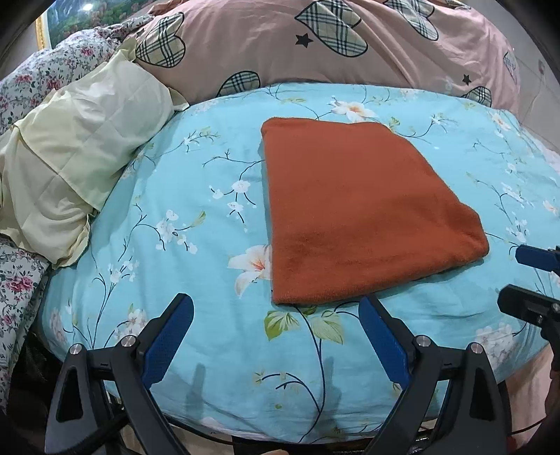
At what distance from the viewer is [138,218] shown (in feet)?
0.951

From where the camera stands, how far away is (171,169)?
14.55 inches

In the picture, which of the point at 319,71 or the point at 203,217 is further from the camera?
the point at 319,71

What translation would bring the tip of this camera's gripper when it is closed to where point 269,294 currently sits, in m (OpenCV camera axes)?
(-0.005, 0.019, 0.060)

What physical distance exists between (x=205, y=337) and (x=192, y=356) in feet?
0.074

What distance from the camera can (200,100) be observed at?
545 mm

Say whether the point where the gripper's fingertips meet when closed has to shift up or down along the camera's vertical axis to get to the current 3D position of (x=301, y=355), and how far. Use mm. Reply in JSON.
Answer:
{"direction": "down", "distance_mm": 63}

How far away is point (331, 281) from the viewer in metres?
0.175

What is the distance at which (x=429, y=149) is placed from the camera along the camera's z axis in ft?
1.032

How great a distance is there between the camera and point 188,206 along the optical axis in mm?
293

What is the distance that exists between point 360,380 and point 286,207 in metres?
0.176

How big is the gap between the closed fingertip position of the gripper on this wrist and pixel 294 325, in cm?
6.0

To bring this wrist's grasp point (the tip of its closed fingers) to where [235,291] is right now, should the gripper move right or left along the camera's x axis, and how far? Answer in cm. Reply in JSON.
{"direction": "left", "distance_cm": 3.8}

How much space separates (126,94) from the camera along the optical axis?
1.115 ft

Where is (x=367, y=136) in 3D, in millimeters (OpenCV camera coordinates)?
(143, -154, 291)

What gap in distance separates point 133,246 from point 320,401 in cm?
29.4

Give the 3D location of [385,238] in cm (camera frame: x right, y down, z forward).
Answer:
(10.3, 0.3, 18.5)

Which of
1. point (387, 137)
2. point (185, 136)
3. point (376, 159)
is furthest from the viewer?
point (185, 136)

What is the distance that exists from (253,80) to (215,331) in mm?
619

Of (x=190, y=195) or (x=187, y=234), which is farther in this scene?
(x=190, y=195)

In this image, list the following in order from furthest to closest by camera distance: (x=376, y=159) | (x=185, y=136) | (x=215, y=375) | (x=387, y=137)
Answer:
(x=185, y=136) → (x=387, y=137) → (x=376, y=159) → (x=215, y=375)

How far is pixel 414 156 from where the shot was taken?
0.818ft

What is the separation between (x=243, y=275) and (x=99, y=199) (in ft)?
1.184

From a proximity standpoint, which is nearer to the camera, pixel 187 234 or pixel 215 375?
pixel 215 375

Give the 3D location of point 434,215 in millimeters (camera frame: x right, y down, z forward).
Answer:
(180, -22, 195)

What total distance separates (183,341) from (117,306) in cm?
11.1

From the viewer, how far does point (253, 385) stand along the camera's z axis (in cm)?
14.5
